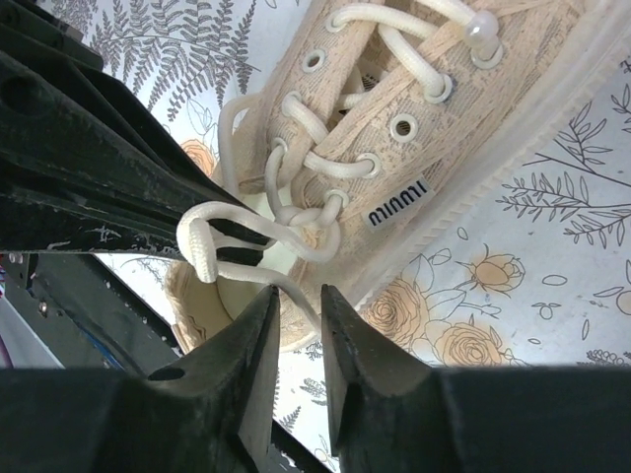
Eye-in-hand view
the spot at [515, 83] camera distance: 128 mm
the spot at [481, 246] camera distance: 185 mm
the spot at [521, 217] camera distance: 176 mm
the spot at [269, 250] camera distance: 160 mm
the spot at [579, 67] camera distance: 128 mm
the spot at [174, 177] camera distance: 116 mm
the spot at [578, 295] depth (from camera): 169 mm
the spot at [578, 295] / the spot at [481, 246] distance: 40 mm
